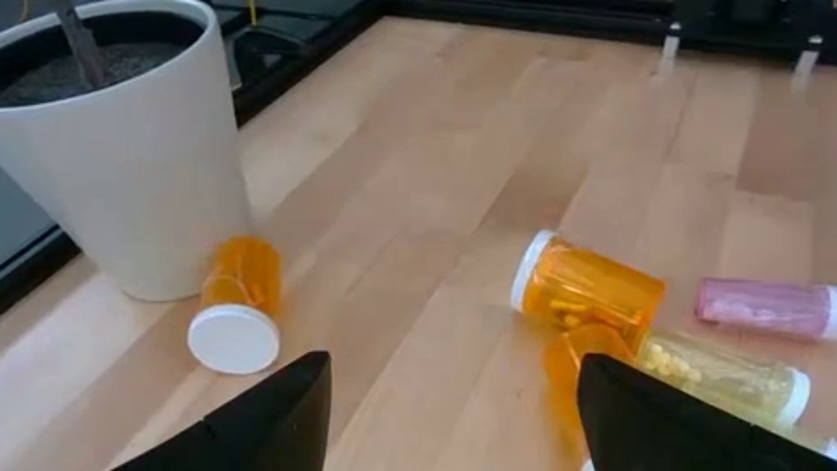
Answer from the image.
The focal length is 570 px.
to line up with the gripper, the pink bottle at 801,310 should go in the frame to the left.
Moving the white pot at 119,154 over to the pink bottle at 801,310 requires a horizontal shift in the frame to the right.
The pink bottle at 801,310 is placed, relative to the orange bottle at 232,333, to the right in this shot.
The white pot at 119,154 is the target; the vertical direction the orange bottle at 232,333 needs to travel in the image is up.
Along the image's vertical axis, the white pot at 119,154 is displaced from the pink bottle at 801,310 in this direction: up.
